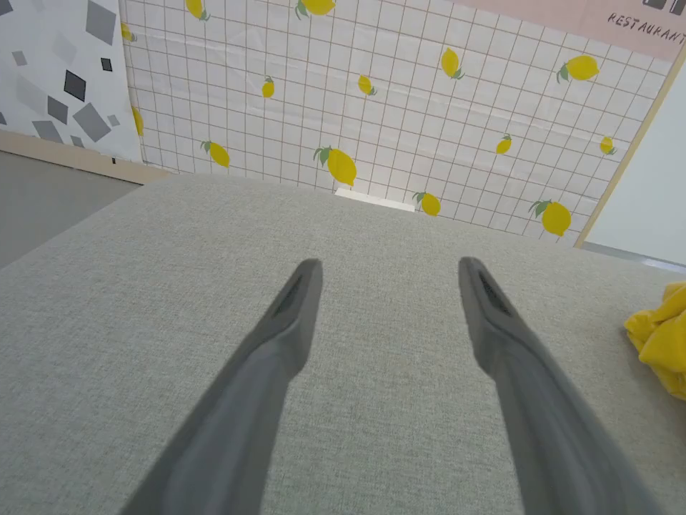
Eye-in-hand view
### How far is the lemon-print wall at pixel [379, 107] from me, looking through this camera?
Estimated at 82.2 centimeters.

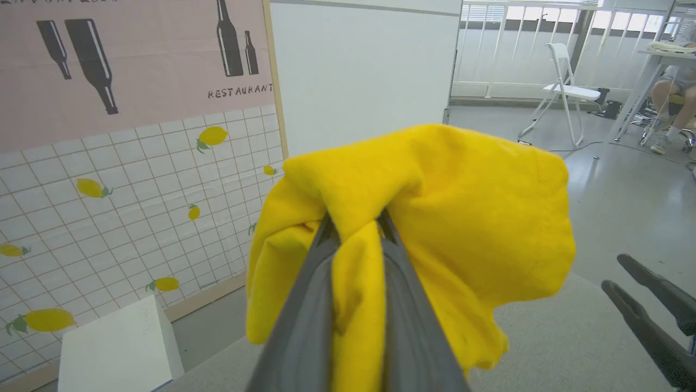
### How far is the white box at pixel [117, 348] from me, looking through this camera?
Estimated at 61.3 centimeters.

